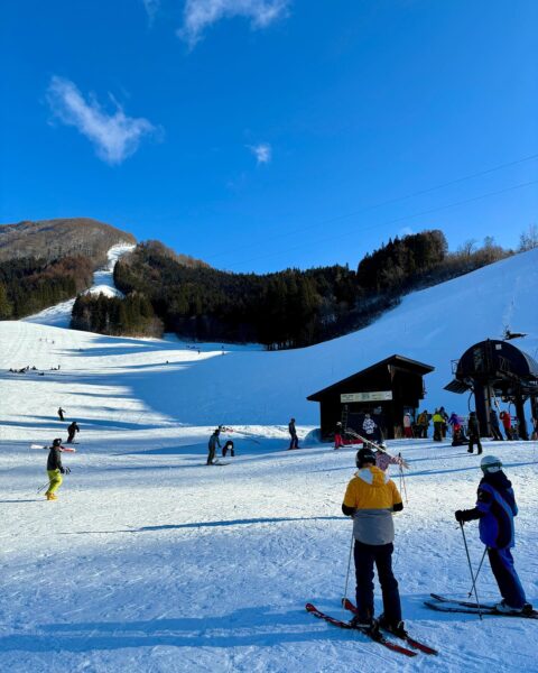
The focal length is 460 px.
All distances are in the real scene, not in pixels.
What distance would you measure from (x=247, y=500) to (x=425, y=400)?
27.1 m

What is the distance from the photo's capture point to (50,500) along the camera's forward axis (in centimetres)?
1251

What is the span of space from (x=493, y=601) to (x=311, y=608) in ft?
6.45

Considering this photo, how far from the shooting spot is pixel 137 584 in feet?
19.0

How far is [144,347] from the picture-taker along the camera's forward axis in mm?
72688

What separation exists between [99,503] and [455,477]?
9.71 metres

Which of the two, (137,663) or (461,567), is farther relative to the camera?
(461,567)

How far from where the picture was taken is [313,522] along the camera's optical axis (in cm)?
880

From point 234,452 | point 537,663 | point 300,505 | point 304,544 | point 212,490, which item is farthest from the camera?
point 234,452

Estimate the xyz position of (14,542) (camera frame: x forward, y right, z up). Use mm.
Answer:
(8250, -4614, -3722)

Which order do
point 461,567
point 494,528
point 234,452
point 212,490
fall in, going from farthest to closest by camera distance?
point 234,452 → point 212,490 → point 461,567 → point 494,528

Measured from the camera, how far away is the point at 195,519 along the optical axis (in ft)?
31.4

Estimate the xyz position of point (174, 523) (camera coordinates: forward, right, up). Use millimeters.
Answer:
(9320, -1936, -3815)

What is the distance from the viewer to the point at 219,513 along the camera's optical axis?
33.1 feet

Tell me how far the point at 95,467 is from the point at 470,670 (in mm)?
18656

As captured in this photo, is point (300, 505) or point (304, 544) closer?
point (304, 544)

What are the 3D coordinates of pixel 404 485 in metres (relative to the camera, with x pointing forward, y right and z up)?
(11.10, 3.29, -3.62)

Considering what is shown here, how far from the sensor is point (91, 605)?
5.18 metres

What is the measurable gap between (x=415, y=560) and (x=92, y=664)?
167 inches

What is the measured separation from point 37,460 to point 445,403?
27.6 m

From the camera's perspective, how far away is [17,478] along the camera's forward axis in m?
16.8

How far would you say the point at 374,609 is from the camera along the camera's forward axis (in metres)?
4.89

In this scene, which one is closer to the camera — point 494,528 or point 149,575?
point 494,528
